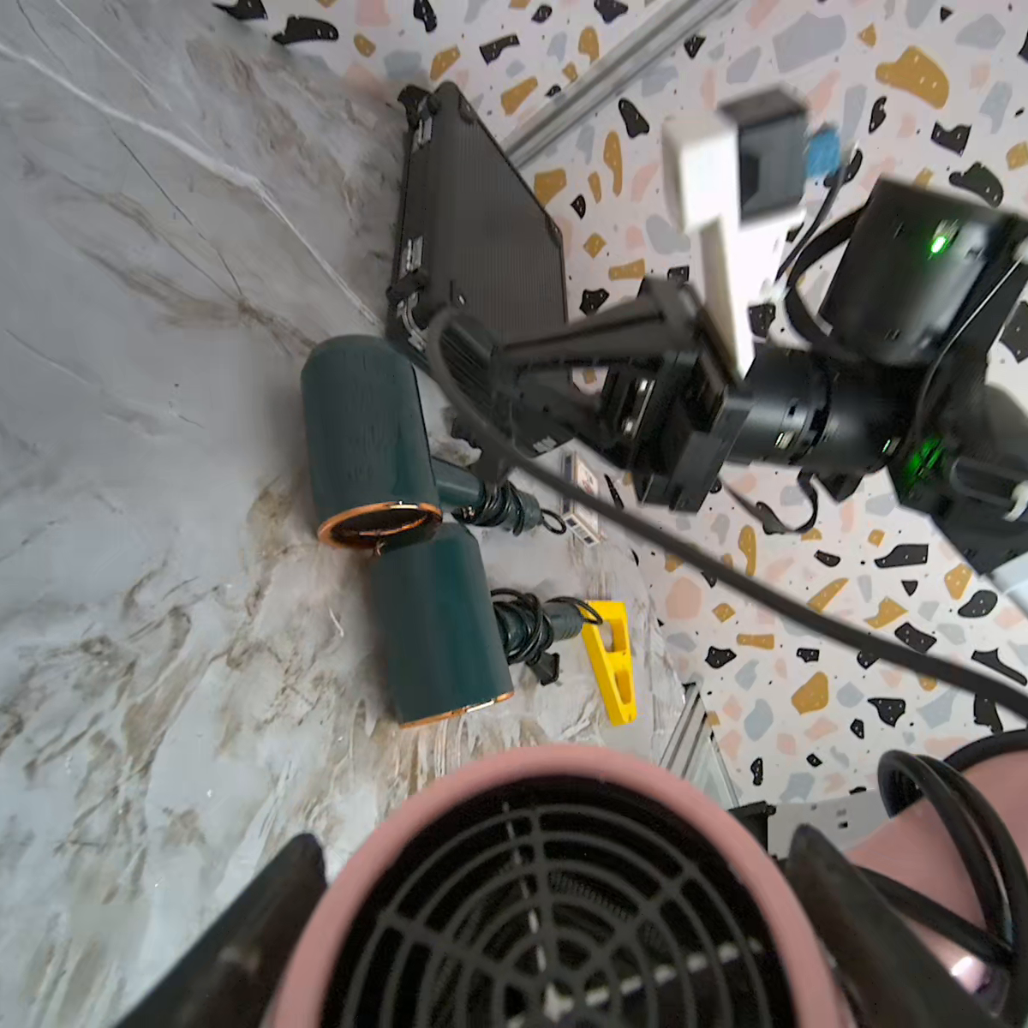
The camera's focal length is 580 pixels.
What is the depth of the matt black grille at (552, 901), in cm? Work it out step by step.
Actual size ~ 4.9 cm
Edges: (365, 902), (751, 901)
Size in pixels = sqrt((751 - 365)**2 + (902 - 901)**2) = 386 px
Distance from the camera = focal length * actual size / size in pixels = 580 * 4.9 / 386 = 7.4 cm
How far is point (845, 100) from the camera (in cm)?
61.9
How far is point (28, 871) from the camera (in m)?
0.214
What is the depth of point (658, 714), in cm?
72.1
